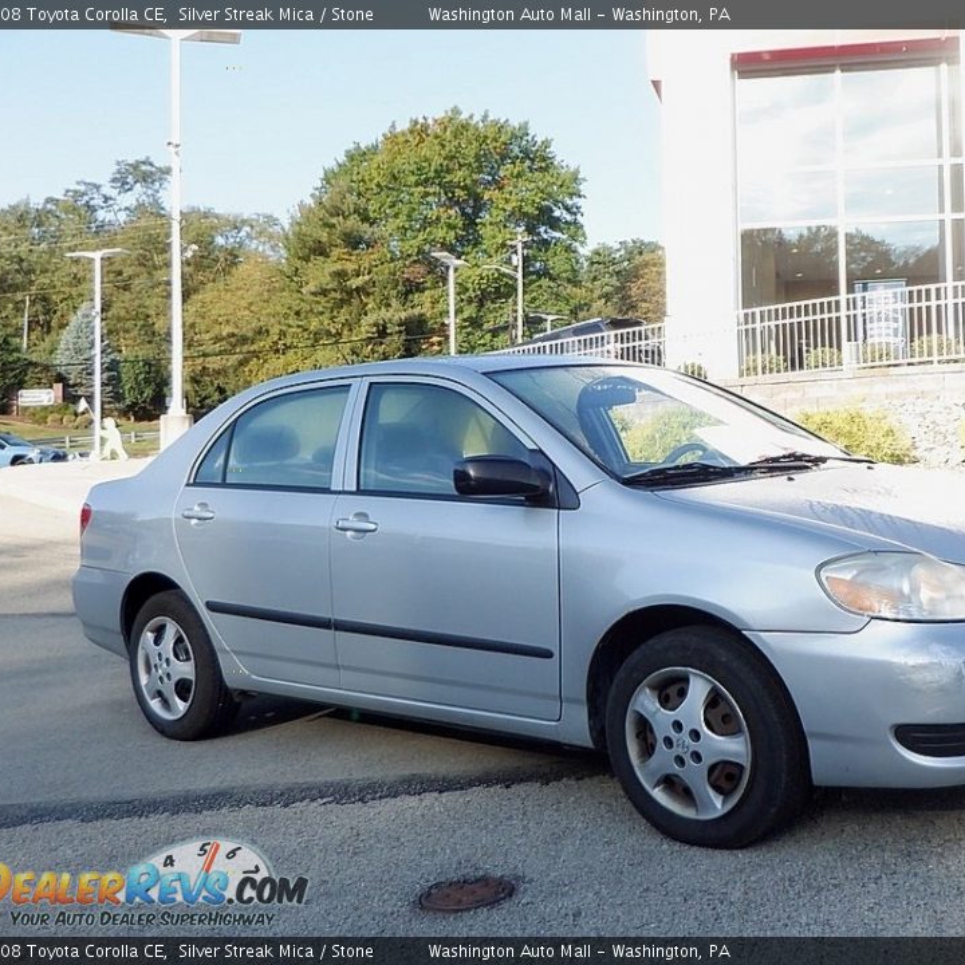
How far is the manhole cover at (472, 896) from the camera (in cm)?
376.8
